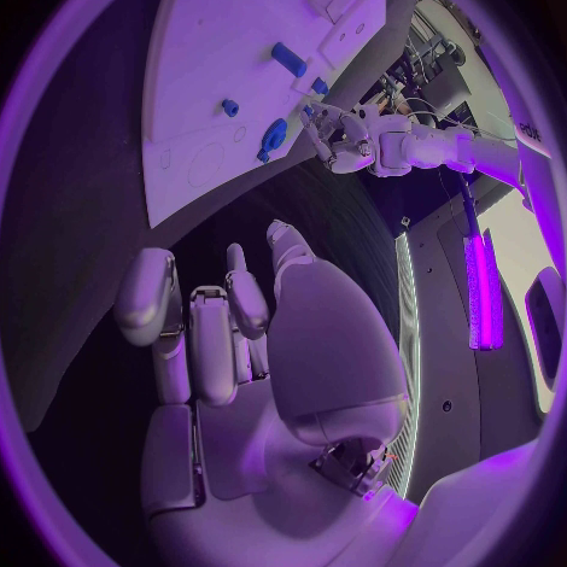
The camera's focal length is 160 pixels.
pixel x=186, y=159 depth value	0.151 metres
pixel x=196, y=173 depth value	0.184 metres
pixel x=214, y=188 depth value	0.264 metres
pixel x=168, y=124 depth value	0.096 metres
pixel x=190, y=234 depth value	0.311 metres
